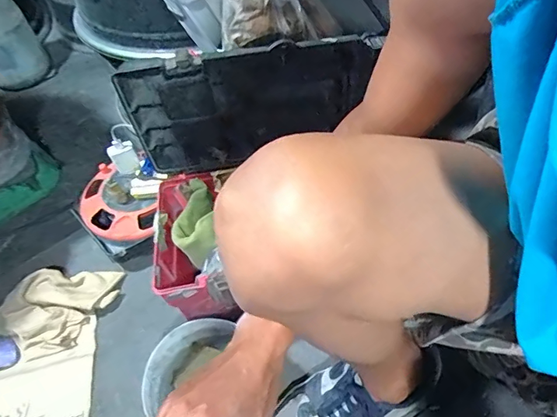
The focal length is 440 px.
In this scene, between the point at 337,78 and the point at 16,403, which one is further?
the point at 16,403

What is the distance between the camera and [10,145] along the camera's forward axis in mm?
871

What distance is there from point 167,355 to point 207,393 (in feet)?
1.010

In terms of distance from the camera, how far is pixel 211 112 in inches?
24.99

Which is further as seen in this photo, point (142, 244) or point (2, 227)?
point (2, 227)

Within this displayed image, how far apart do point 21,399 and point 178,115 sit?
475mm

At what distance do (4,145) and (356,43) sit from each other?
0.667m

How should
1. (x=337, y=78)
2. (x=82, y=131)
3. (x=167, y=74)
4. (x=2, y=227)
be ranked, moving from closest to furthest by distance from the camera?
(x=167, y=74) < (x=337, y=78) < (x=2, y=227) < (x=82, y=131)

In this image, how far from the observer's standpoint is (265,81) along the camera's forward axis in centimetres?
59.6

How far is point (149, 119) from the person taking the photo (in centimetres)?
64.2

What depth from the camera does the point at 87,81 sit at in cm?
125.8

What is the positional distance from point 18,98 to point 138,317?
0.718 meters

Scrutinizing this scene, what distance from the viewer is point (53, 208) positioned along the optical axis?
0.957 metres

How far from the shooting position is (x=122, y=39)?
2.756 ft

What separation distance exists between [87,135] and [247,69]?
67.5 centimetres

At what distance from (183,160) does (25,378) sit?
1.309 feet

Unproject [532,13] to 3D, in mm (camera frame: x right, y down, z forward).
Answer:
(106, -82, 169)

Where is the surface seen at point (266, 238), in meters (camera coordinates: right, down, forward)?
(-0.005, 0.014, 0.219)

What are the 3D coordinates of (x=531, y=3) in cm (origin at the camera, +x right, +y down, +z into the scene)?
(10.4, -8.5, 16.7)

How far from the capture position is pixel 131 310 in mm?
781

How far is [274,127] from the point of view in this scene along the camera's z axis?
67.1 cm

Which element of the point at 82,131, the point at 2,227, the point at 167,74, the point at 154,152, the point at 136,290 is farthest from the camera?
the point at 82,131

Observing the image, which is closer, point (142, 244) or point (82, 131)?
point (142, 244)
